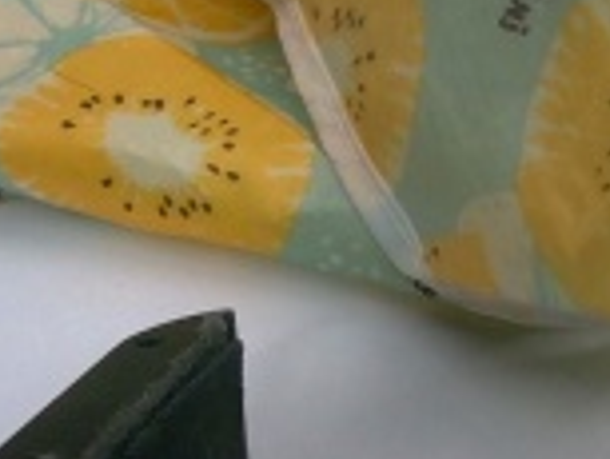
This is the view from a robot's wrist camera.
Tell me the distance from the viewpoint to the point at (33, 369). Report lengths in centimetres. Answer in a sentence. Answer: The point at (33, 369) sits about 13.9 centimetres away.
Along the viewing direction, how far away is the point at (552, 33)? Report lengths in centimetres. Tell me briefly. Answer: 9.7 centimetres or so.
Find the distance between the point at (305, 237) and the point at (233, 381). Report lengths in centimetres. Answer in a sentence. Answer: The distance is about 4.1 centimetres.
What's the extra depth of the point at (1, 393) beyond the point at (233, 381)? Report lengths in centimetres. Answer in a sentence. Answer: It's 4.3 centimetres farther away.
